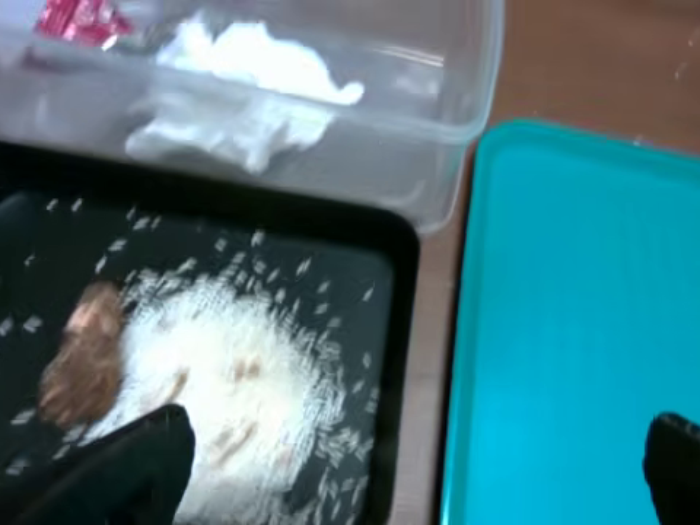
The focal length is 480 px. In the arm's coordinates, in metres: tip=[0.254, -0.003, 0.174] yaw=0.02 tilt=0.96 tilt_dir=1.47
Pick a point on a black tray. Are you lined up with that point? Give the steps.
Black tray: pixel (9, 177)
Spot straight below the gripper: (358, 482)
Error right in the image ≈ -0.223 m
Error up in the image ≈ 0.161 m
Image right, in the arm's axes = (cos(yaw), sin(yaw)) = (cos(0.02), sin(0.02)) = (1.000, 0.020)
Image up, in the arm's axes = (-sin(yaw), cos(yaw)) = (-0.020, 1.000)
Move = error right × image right + error up × image up = -0.223 × (1.000, 0.020) + 0.161 × (-0.020, 1.000) = (-0.226, 0.157) m
Goal = tip + move = (0.254, -0.003) + (-0.226, 0.157) = (0.028, 0.154) m
Distance to move = √((-0.226)² + 0.157²) = 0.275 m
Lined up (within 0.02 m)? 0.275 ≥ 0.02, so no
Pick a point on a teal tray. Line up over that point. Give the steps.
Teal tray: pixel (658, 299)
Spot straight below the gripper: (358, 482)
Error right in the image ≈ 0.205 m
Error up in the image ≈ 0.123 m
Image right, in the arm's axes = (cos(yaw), sin(yaw)) = (cos(0.02), sin(0.02)) = (1.000, 0.020)
Image up, in the arm's axes = (-sin(yaw), cos(yaw)) = (-0.020, 1.000)
Move = error right × image right + error up × image up = 0.205 × (1.000, 0.020) + 0.123 × (-0.020, 1.000) = (0.203, 0.127) m
Goal = tip + move = (0.254, -0.003) + (0.203, 0.127) = (0.457, 0.124) m
Distance to move = √(0.203² + 0.127²) = 0.239 m
Lined up before moving (within 0.02 m)? 0.239 ≥ 0.02, so no
